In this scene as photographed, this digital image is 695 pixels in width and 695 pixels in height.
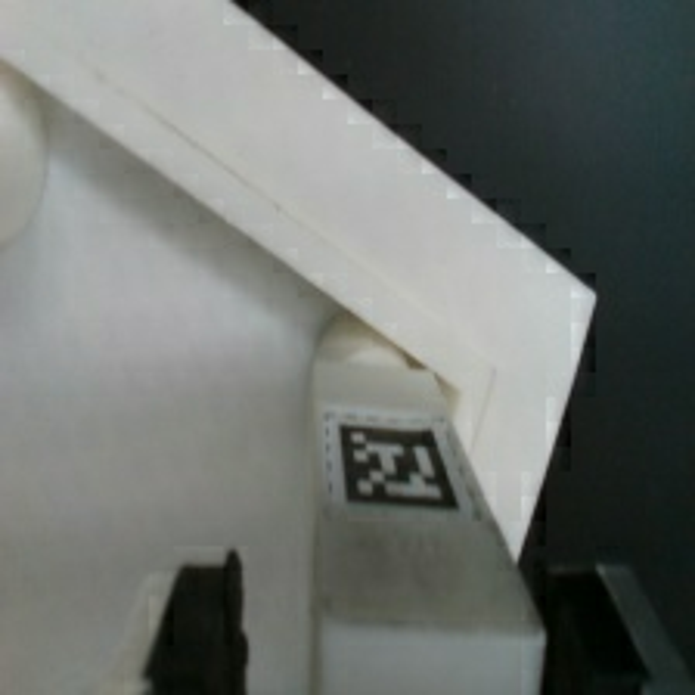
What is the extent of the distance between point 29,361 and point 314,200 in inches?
3.87

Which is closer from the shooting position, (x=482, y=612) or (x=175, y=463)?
(x=482, y=612)

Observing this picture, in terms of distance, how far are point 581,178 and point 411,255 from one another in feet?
0.218

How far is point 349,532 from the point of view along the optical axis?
81 mm

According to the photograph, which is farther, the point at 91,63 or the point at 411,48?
the point at 411,48

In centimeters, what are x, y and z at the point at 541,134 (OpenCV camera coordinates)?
(5.9, -3.6, 15.4)

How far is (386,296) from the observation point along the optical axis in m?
0.129

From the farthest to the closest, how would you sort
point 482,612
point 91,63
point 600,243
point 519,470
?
point 600,243 > point 519,470 > point 91,63 > point 482,612

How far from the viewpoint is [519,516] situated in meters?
0.139

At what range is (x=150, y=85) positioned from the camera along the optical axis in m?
0.117

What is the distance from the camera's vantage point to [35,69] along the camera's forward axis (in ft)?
0.379

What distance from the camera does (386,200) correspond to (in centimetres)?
12.5

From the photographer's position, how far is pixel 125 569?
0.165 meters

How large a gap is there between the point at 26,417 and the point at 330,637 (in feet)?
0.439

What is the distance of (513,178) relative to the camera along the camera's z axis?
0.155 meters

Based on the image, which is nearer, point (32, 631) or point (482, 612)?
point (482, 612)

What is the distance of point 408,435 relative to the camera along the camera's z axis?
4.18 inches

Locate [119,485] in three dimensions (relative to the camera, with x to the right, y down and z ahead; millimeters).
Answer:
(-76, 26, 161)

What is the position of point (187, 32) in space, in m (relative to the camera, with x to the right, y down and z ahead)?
(-0.039, -0.041, 0.116)

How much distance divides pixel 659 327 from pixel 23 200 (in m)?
0.197

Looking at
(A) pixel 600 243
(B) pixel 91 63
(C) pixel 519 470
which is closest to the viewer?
(B) pixel 91 63

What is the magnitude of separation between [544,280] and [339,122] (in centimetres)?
5.9

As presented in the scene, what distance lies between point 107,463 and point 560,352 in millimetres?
140
